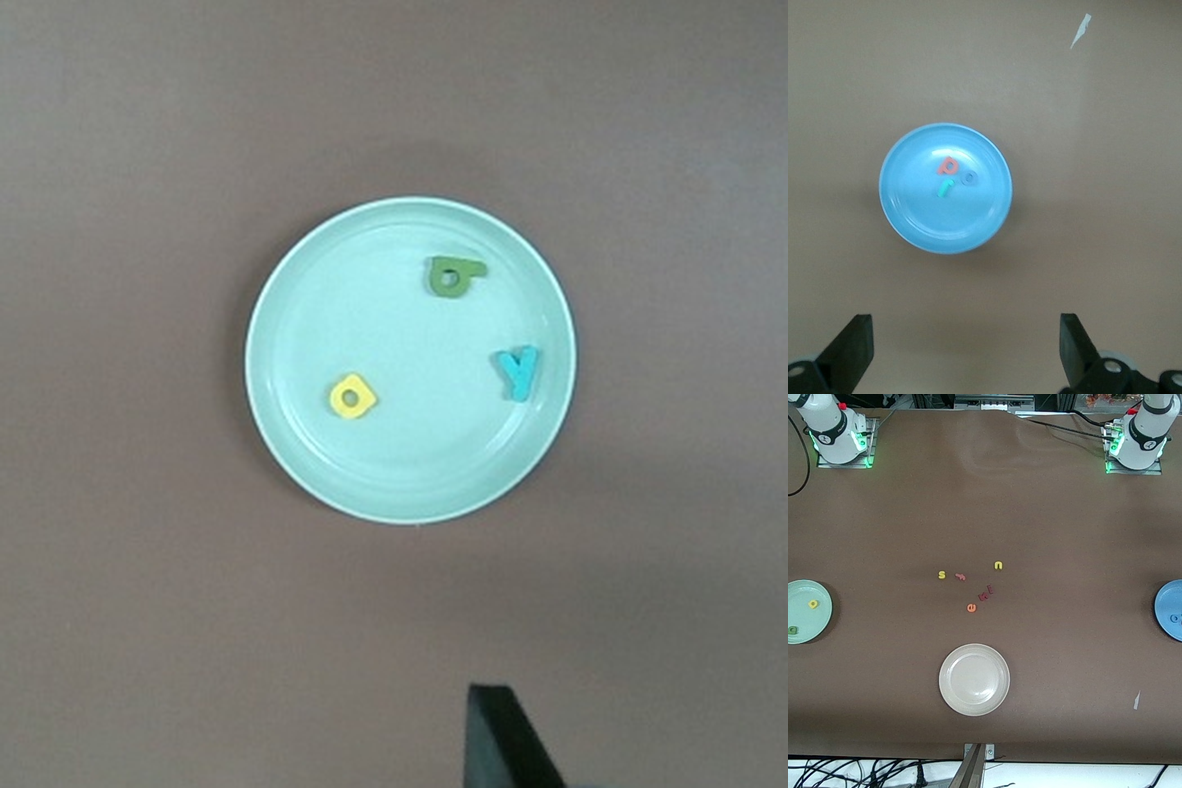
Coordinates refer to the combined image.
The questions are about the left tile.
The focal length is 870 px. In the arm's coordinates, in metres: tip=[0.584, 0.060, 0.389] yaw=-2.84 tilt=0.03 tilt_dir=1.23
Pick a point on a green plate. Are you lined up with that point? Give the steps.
Green plate: at (417, 462)
Going straight down, the gripper lands at: (263, 397)
Gap right in the image ~ 0.097 m
Gap up in the image ~ -0.045 m
Image right, in the arm's axes = (cos(yaw), sin(yaw)) = (cos(-2.84), sin(-2.84)) = (-0.955, -0.297)
Image up, in the arm's axes = (-sin(yaw), cos(yaw)) = (0.297, -0.955)
Move = gap right * image right + gap up * image up = 0.097 * (-0.955, -0.297) + (-0.045) * (0.297, -0.955) = (-0.106, 0.014) m
New position = tip + move = (0.584, 0.060) + (-0.106, 0.014) = (0.478, 0.074) m
Distance to move = sqrt((-0.106)**2 + 0.014**2) = 0.107 m
Lined up (within 0.02 m)? 0.107 >= 0.02, so no
